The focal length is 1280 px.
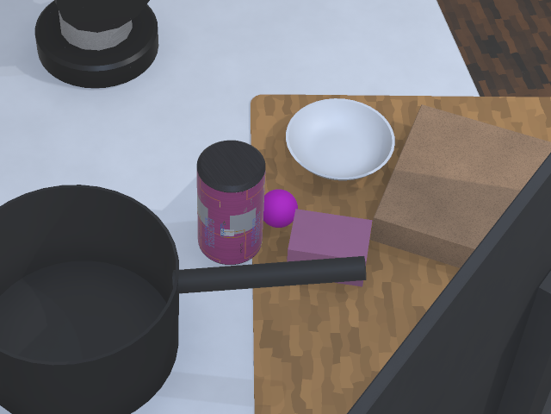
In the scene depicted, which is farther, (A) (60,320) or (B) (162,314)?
(A) (60,320)

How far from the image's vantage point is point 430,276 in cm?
129.7

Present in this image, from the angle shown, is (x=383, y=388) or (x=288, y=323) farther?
(x=288, y=323)

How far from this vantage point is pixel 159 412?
118.9 centimetres

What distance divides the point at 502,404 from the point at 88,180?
0.523 metres

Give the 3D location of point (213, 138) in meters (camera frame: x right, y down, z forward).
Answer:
(-0.068, -0.075, 1.409)

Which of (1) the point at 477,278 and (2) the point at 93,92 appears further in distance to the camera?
(2) the point at 93,92

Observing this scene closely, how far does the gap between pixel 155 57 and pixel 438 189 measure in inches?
14.88

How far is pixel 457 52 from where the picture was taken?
4.955 ft

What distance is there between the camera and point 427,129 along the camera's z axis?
137.4 centimetres

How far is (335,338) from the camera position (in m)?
1.245

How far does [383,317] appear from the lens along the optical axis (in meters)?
1.263

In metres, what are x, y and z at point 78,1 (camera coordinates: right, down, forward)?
(-0.208, -0.217, 1.352)

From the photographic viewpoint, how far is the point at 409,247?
1.310 meters

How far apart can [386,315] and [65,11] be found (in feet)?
1.528

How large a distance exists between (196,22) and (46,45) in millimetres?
188

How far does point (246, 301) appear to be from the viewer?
1.272 metres

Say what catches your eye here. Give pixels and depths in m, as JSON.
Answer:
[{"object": "block", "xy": [328, 237], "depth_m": 1.270}, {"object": "pot", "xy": [103, 297], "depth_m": 1.263}]
